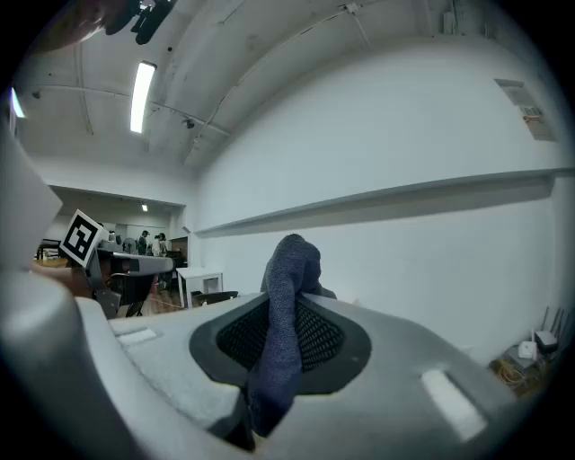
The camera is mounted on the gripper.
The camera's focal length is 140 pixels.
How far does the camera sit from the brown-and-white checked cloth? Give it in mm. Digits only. can't see any brown-and-white checked cloth
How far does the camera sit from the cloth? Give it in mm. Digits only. 95
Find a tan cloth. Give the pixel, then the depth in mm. not found
